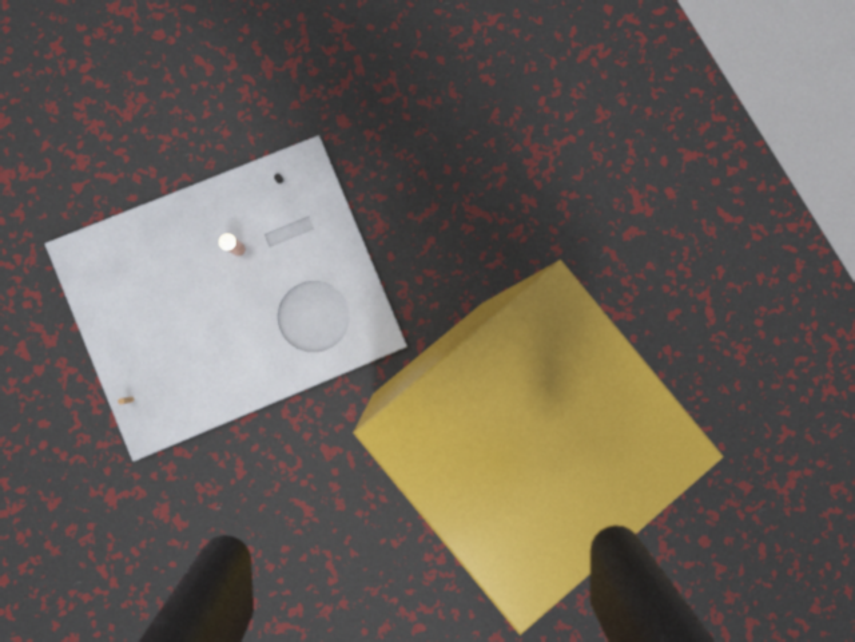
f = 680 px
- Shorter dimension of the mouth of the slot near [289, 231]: 0.9 cm
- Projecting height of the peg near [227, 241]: 2.8 cm
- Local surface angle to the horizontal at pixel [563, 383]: 0°
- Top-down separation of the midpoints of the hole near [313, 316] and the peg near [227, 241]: 6.6 cm
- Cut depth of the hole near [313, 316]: 0.6 cm
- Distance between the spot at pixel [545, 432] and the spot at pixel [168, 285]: 29.8 cm
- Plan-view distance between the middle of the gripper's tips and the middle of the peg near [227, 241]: 16.1 cm
